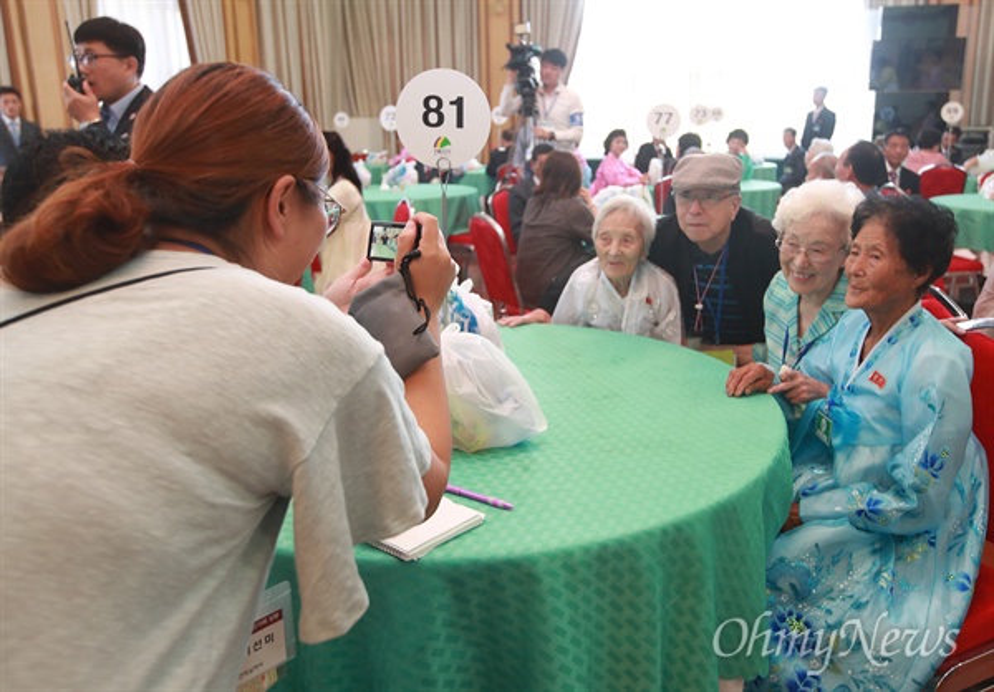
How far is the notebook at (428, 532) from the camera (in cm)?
124.3
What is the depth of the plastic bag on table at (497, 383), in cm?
156.9
